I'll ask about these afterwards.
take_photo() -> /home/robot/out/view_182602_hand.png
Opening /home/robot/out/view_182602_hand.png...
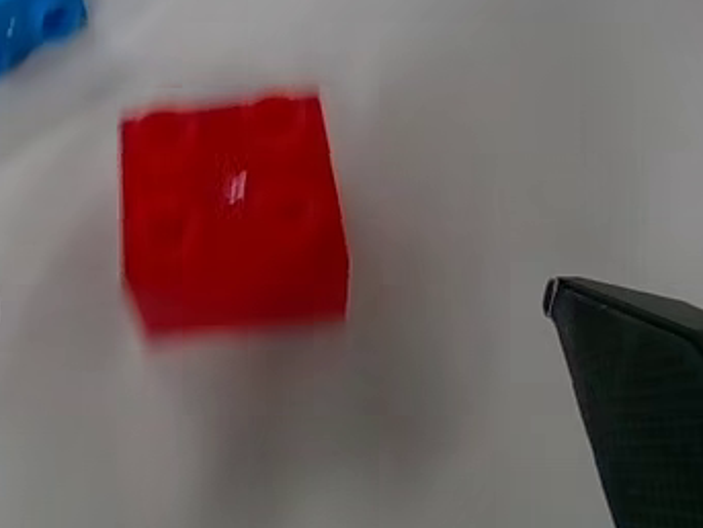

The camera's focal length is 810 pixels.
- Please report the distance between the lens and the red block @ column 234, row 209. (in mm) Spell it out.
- One hundred nineteen millimetres
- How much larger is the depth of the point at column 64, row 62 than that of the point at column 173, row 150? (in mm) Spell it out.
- Forty-one millimetres
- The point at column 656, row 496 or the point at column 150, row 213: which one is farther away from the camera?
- The point at column 150, row 213
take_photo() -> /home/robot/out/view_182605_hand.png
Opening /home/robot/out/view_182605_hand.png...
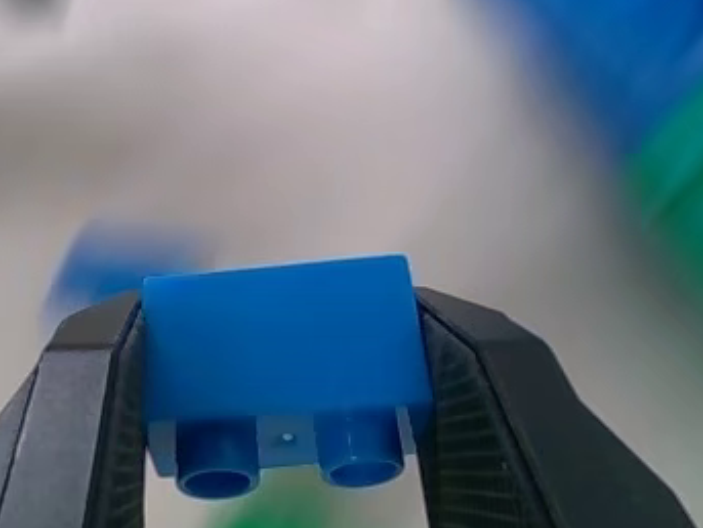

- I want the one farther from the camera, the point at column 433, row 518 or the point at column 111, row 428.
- The point at column 433, row 518
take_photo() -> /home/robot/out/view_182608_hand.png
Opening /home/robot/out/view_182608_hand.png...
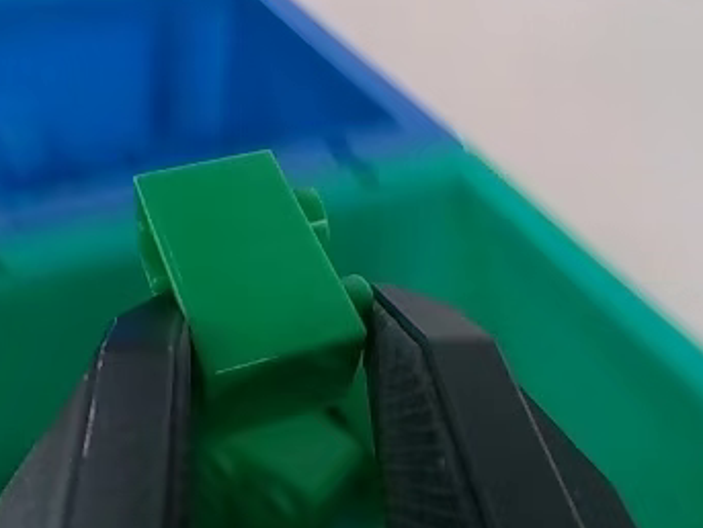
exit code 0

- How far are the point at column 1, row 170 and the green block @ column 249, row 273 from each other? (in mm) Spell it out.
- Two hundred four millimetres
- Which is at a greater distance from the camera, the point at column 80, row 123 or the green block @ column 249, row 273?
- The point at column 80, row 123
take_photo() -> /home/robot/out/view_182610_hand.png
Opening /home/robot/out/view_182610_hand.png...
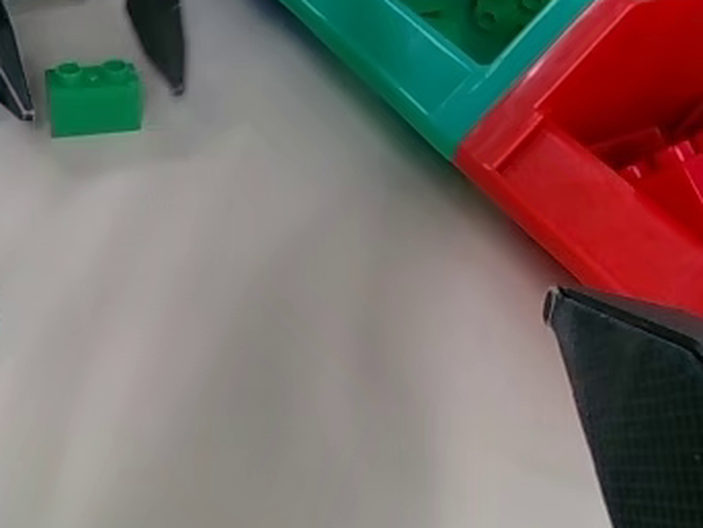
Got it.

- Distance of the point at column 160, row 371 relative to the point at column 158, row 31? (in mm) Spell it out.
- One hundred forty millimetres
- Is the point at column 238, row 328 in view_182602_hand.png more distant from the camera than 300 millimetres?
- No
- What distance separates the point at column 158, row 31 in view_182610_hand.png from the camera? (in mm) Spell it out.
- Two hundred ninety-two millimetres
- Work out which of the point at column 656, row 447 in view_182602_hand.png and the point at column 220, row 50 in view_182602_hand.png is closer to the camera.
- The point at column 656, row 447 in view_182602_hand.png
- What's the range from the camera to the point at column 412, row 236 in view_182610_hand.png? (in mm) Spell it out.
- Two hundred sixty-eight millimetres
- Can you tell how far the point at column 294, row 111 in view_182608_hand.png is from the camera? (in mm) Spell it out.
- Two hundred fifty-nine millimetres
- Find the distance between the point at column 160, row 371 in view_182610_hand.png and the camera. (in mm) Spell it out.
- Two hundred fifteen millimetres
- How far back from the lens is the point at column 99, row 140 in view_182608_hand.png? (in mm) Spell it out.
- Two hundred eighty millimetres
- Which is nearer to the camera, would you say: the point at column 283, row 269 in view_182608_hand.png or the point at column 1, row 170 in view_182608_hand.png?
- The point at column 283, row 269 in view_182608_hand.png
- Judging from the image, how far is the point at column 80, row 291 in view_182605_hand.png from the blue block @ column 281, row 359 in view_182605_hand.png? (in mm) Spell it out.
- One hundred twenty-two millimetres
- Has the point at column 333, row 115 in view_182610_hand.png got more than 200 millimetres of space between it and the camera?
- Yes
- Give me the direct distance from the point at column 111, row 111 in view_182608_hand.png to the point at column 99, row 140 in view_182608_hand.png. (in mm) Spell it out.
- Eleven millimetres
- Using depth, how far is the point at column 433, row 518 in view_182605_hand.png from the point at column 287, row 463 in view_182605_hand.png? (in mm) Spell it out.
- Eighteen millimetres
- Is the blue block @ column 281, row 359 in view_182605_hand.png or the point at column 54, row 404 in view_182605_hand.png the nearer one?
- The point at column 54, row 404 in view_182605_hand.png
